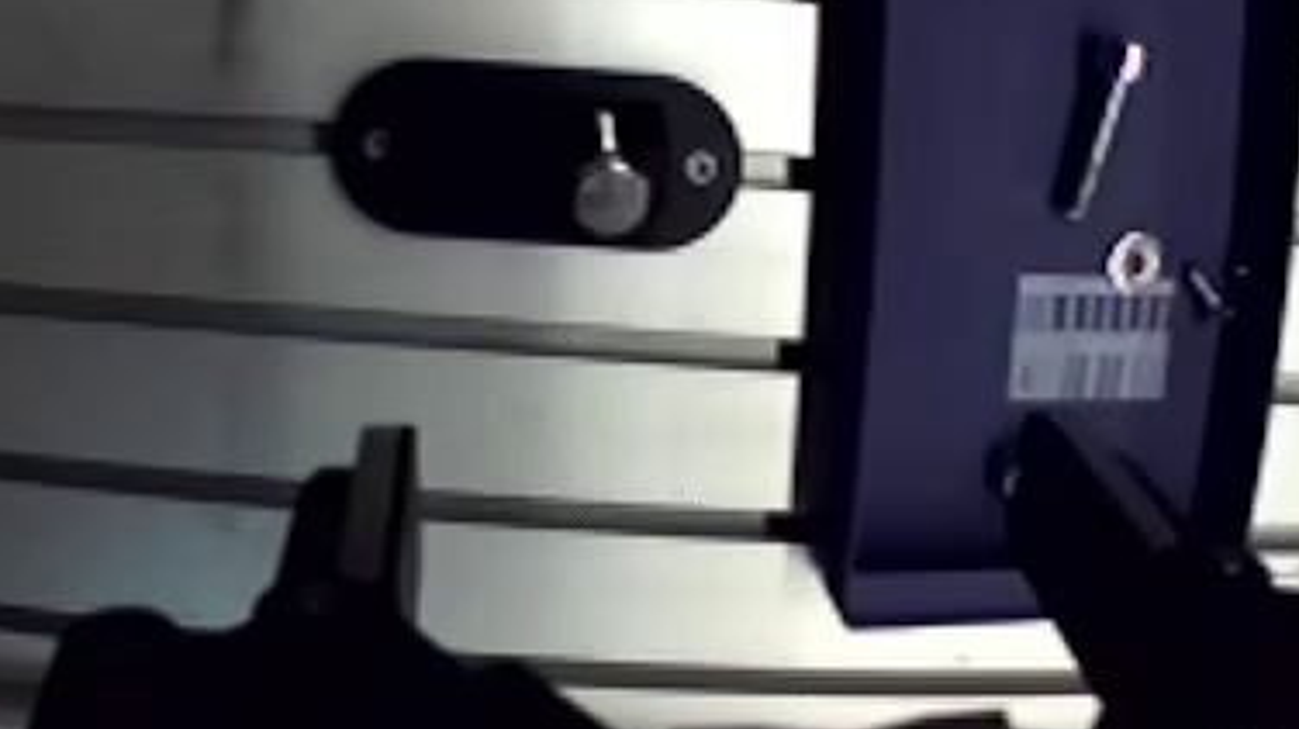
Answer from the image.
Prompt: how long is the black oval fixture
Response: 108 millimeters

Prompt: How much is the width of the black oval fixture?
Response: 44 millimeters

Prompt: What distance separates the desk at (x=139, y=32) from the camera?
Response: 336 millimeters

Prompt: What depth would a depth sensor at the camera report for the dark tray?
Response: 335 millimeters

